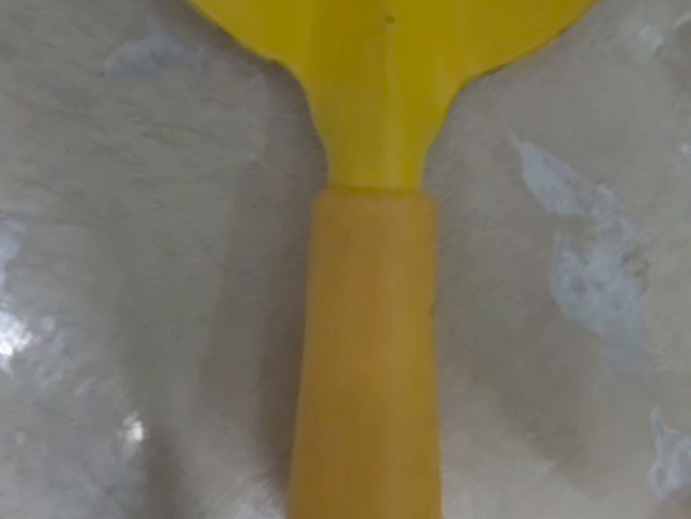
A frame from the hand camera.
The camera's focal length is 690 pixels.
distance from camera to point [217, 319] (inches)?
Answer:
4.0 in
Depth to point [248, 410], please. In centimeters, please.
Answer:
10.5 cm
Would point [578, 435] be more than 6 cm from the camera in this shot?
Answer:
Yep
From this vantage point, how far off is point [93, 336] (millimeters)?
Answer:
103 mm
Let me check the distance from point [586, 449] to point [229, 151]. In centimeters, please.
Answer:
7.0 cm
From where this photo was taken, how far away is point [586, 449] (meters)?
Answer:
0.108 m
